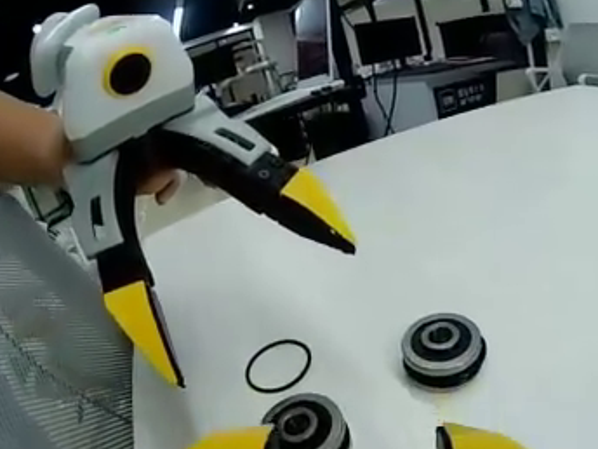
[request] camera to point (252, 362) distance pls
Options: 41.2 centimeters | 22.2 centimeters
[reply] 22.2 centimeters
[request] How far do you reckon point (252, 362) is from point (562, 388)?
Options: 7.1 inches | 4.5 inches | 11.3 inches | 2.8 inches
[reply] 7.1 inches
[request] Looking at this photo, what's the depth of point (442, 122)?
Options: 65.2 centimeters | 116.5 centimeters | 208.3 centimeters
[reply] 65.2 centimeters
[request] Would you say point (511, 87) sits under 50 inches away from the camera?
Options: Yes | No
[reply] No
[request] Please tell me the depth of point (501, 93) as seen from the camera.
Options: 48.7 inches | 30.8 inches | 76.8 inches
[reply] 76.8 inches
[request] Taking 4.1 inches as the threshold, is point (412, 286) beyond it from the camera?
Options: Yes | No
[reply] Yes
